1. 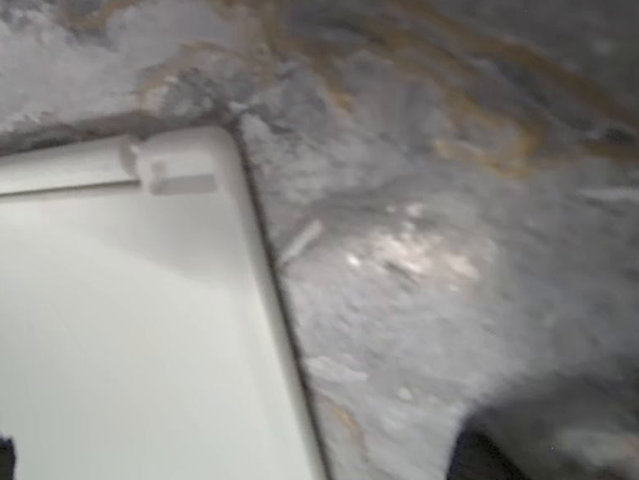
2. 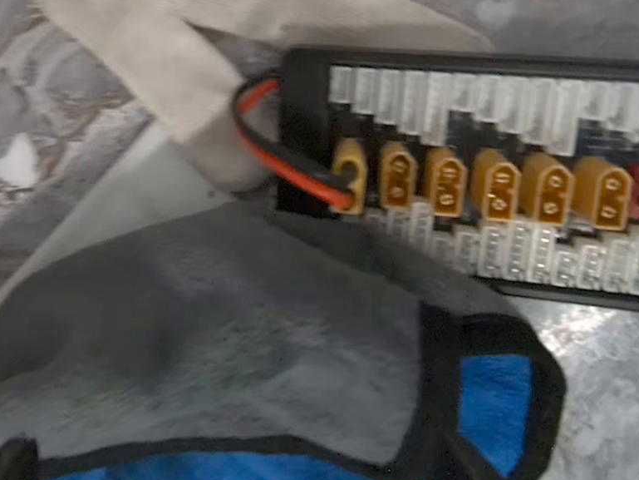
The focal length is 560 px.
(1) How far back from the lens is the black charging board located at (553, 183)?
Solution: 16.9 centimetres.
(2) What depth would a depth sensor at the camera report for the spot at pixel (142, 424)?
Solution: 14.9 centimetres.
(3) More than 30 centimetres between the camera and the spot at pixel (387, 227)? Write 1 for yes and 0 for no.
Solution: 0
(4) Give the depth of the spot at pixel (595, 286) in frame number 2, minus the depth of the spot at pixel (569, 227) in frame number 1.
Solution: 10.5 centimetres.
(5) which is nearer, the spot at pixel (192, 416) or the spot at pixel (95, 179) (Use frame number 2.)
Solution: The spot at pixel (192, 416).
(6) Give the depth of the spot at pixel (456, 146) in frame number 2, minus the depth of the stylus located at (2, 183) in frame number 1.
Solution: 5.9 centimetres.
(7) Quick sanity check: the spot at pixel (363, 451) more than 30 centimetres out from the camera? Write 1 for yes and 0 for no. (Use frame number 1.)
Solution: 0
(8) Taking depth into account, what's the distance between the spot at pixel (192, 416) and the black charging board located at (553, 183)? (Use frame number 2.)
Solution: 11.6 centimetres.
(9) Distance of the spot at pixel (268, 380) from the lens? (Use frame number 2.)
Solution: 14.1 centimetres.
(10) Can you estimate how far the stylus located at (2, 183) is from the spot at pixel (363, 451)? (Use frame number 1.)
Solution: 9.1 centimetres.
